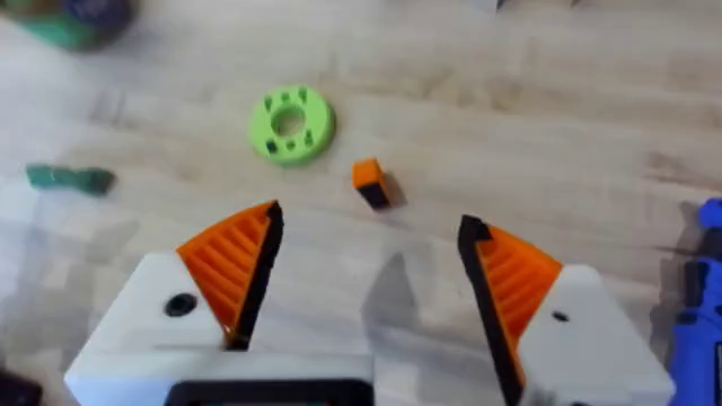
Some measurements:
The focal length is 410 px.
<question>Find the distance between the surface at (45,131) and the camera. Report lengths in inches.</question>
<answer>20.2 in</answer>
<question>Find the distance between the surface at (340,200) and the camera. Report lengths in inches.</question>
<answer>16.2 in</answer>
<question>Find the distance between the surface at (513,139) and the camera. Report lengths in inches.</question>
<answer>15.5 in</answer>
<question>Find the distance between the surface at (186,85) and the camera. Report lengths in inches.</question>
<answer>19.3 in</answer>
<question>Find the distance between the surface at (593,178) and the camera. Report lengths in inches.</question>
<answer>14.5 in</answer>
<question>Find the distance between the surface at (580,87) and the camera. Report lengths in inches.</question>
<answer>15.6 in</answer>
